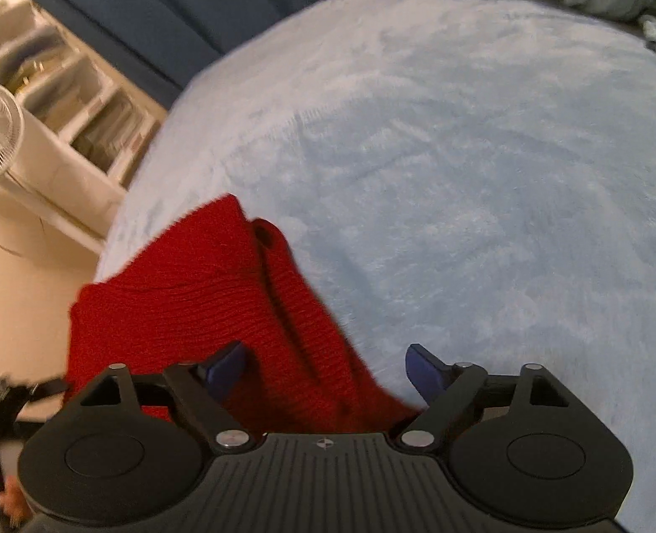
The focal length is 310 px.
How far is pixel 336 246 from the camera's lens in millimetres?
246

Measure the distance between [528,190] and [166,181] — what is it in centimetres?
57.4

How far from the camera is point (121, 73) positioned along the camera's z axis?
891 mm

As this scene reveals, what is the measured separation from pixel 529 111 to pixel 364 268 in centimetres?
20.6

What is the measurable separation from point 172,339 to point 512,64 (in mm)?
402

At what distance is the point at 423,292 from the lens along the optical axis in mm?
192

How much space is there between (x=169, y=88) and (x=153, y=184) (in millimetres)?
765

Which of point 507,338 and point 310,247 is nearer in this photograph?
point 507,338

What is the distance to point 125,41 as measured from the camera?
77.9 cm

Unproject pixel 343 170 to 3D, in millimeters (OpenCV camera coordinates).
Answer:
(15, -90, 285)

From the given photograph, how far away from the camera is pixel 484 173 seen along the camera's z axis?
20.8 cm

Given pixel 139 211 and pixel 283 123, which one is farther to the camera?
pixel 139 211

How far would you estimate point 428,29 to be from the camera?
37.2cm

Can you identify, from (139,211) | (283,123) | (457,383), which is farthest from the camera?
(139,211)

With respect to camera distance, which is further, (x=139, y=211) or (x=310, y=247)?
(x=139, y=211)

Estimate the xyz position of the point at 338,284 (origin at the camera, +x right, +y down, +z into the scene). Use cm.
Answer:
(0.7, 1.3, 22.8)

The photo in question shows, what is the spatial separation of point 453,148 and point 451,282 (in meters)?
0.12

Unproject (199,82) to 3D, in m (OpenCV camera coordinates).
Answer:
(-0.459, -0.663, 0.919)

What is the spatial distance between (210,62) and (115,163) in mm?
526

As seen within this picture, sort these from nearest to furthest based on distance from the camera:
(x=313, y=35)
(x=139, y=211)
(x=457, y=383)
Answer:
(x=457, y=383) → (x=139, y=211) → (x=313, y=35)

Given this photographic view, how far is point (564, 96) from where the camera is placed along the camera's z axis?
0.646 ft

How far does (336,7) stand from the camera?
0.69m

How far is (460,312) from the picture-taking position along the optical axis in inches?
6.82
